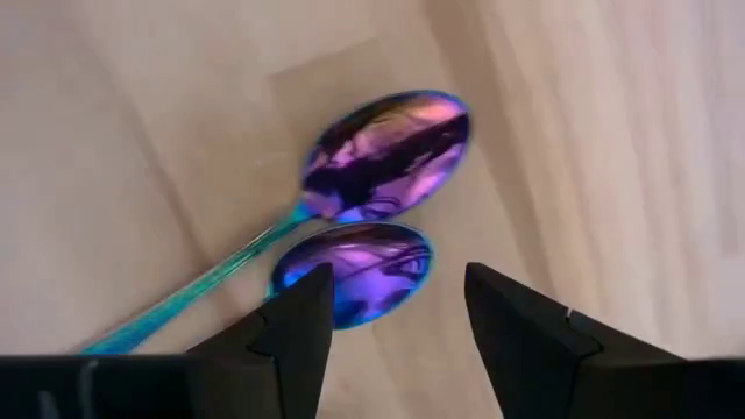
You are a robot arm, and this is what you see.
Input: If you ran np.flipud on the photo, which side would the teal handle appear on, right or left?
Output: left
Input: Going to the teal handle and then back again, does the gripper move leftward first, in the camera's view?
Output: yes
